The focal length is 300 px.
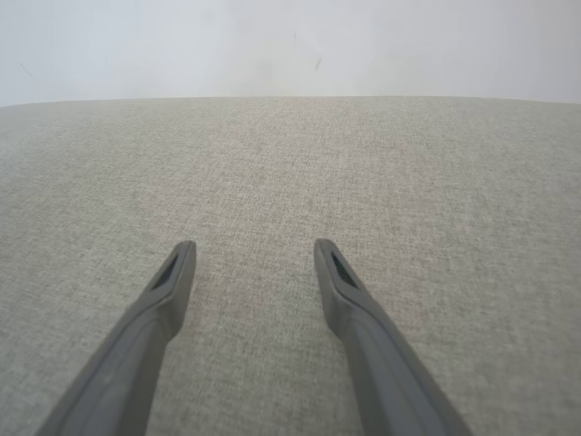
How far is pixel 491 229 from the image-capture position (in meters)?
0.122

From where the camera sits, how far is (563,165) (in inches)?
6.21

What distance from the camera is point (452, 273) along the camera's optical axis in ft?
0.349

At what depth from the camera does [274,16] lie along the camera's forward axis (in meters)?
0.425

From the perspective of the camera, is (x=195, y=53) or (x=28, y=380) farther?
(x=195, y=53)

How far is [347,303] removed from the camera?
83mm

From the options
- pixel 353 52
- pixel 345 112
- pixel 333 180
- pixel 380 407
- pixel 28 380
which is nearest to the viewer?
pixel 380 407

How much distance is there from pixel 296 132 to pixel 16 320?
185 millimetres

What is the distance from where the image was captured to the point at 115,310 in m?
0.098

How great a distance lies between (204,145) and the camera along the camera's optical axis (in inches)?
8.06

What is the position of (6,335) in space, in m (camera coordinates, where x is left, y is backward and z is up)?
(0.103, -0.093, -0.042)

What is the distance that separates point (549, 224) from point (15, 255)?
0.754ft

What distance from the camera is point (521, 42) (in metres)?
0.384

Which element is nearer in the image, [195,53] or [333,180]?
[333,180]

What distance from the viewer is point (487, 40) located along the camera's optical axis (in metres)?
0.391

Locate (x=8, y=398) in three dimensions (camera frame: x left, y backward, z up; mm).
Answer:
(88, -78, -56)

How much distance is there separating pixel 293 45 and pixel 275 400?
0.469 metres

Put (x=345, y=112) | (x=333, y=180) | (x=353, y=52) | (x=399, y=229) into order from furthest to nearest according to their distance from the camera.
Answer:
(x=353, y=52) → (x=345, y=112) → (x=333, y=180) → (x=399, y=229)

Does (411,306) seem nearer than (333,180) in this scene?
Yes

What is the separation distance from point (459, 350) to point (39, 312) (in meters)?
0.144

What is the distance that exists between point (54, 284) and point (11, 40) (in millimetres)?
698

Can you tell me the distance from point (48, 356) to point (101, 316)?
0.79 inches

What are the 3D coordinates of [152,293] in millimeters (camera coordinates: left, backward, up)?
(40, -82, -22)
